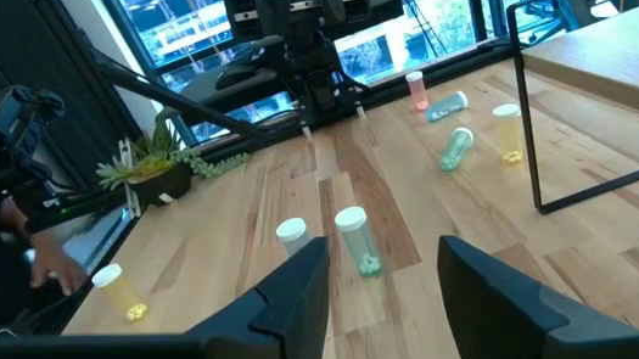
**What's the range from the camera to point <205, 29> in cm? Digits only.**
343.3

**How far does point <547, 290> lie from the point of view of this shot in cm? Digits only.**
6.9

**What's the camera depth reading for point <161, 122> in cm? Digits only.**
71.3

**Where along the depth axis is point <175, 203>, counting from the camera in cm? Digits only.**
67.4

**Work out how far point <471, 267> is from the camera's viewpoint. Report lengths in cm. Digits only.**
8.1

**Please estimate how far point <471, 267> lies from point <331, 259>. Report lengths in cm. Digits only.**
31.9

